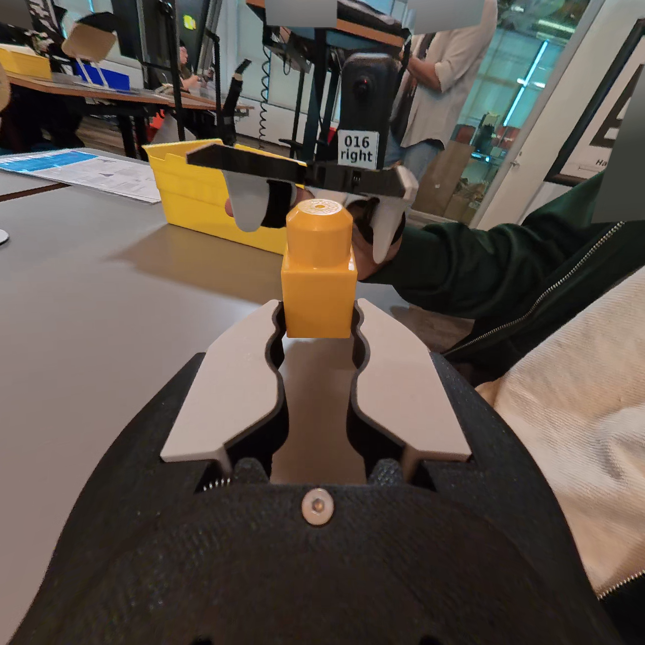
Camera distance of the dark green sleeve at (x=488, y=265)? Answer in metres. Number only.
0.324
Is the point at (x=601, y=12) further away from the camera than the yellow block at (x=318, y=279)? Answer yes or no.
yes
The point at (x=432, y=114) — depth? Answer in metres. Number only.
1.628
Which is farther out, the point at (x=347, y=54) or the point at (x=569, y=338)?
point at (x=347, y=54)
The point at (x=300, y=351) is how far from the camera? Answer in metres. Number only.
0.266
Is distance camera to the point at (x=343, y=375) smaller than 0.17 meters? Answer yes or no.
no
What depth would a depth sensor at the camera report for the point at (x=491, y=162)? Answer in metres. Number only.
3.814
